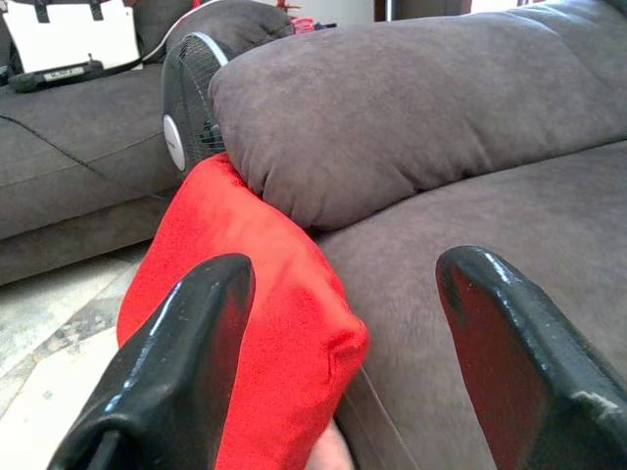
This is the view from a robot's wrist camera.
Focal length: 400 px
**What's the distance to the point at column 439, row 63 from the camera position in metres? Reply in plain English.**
The distance from the camera to the point at column 439, row 63 is 0.422 meters.

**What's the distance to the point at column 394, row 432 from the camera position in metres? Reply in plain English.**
The distance from the camera to the point at column 394, row 432 is 0.268 meters.

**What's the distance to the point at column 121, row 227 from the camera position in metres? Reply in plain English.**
The distance from the camera to the point at column 121, row 227 is 0.979 meters.

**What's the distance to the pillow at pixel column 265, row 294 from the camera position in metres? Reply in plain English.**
The distance from the camera to the pillow at pixel column 265, row 294 is 0.276 meters.

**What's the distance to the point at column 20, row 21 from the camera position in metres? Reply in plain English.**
The distance from the camera to the point at column 20, row 21 is 1.010 meters.

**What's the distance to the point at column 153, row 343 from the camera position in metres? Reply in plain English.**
The distance from the camera to the point at column 153, row 343 is 0.063 meters.

